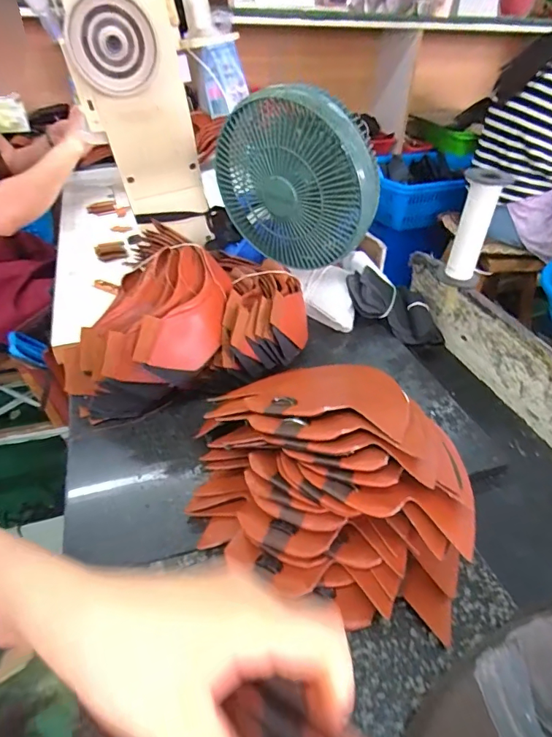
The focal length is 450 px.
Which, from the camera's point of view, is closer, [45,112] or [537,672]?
[537,672]

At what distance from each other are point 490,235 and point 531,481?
4.289 feet

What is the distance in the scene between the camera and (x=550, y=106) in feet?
4.58

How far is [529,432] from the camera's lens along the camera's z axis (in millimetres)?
551

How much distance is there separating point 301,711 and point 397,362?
510 millimetres

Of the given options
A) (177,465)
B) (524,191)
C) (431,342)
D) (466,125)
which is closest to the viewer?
(177,465)

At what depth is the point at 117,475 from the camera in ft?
1.58

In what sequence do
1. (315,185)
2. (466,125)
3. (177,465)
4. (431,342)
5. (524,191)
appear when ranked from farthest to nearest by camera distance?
(466,125) → (524,191) → (431,342) → (315,185) → (177,465)

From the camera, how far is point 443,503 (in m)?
0.35

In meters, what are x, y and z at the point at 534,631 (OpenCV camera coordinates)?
(0.184, 0.187, 0.310)

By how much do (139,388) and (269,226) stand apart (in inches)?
12.27

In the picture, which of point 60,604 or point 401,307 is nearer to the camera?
point 60,604

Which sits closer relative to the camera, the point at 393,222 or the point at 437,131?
the point at 393,222

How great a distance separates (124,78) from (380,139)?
1719 millimetres

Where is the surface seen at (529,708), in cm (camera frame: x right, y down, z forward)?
(16.2, 21.6, 27.6)

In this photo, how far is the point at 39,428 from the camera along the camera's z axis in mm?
1304

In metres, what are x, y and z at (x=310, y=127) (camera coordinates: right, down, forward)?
(0.042, -0.285, 0.544)

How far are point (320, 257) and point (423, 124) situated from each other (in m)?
2.15

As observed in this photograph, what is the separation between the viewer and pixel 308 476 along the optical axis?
1.146ft

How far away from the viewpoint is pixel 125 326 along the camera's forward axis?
0.51m

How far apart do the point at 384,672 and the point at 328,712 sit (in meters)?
0.19

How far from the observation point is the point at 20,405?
57.79 inches

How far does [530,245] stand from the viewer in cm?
156.7
